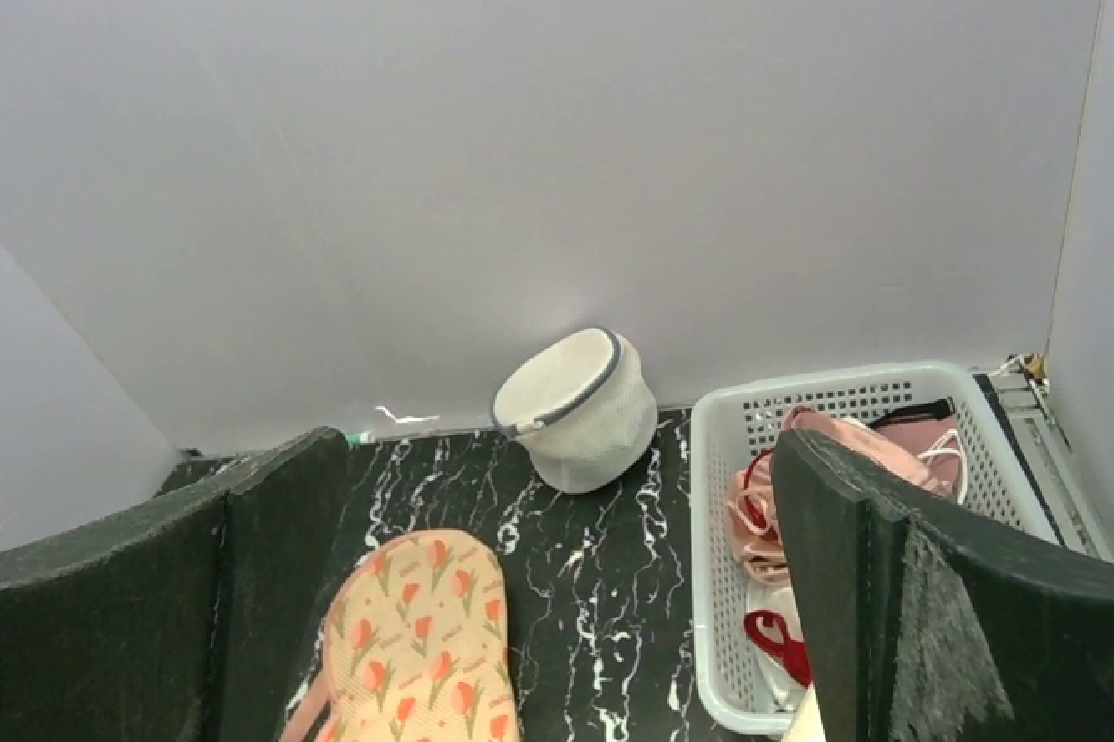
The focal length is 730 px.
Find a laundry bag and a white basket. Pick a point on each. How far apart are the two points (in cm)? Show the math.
Laundry bag: at (574, 401), depth: about 74.0 cm
White basket: at (736, 416), depth: about 73.7 cm
Gap across the image: about 16.5 cm
Depth gap = 74.0 - 73.7 = 0.3 cm
Straight-line distance = sqrt(gap across the image^2 + depth gap^2) = sqrt(16.5^2 + 0.3^2) = 16.5 cm
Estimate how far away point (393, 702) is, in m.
0.640
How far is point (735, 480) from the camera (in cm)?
70.0
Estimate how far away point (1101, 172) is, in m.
0.614
